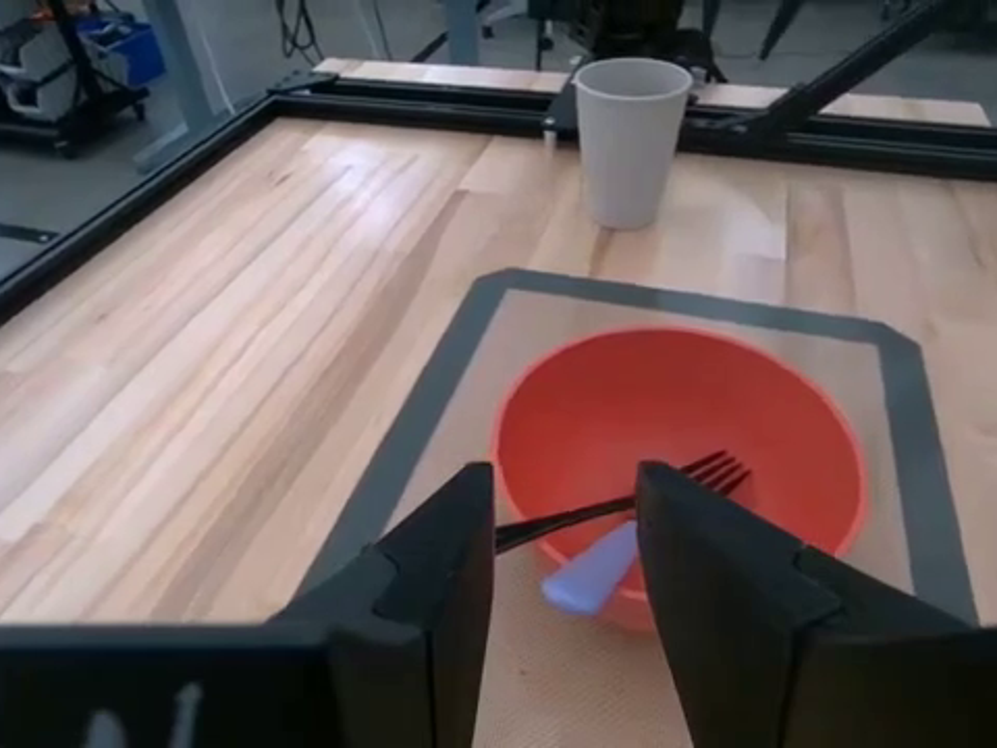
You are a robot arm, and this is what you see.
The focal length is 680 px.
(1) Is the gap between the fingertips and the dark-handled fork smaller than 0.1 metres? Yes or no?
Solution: No.
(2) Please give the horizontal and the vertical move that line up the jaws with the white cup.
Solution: Right by 0.079 metres, up by 0.028 metres.
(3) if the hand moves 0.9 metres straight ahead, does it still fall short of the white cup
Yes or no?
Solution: No.
